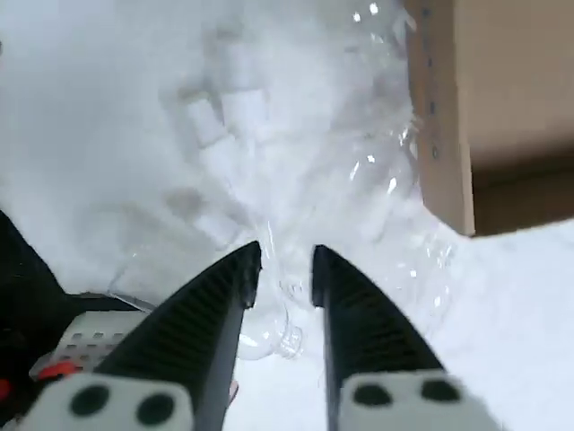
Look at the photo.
The box wall near <439, 118> has a depth from the camera of 19.9 centimetres.
Pixel <270, 89> has a depth from the camera of 21.5 centimetres.
Pixel <59, 161> has a depth from the camera of 21.8 centimetres.
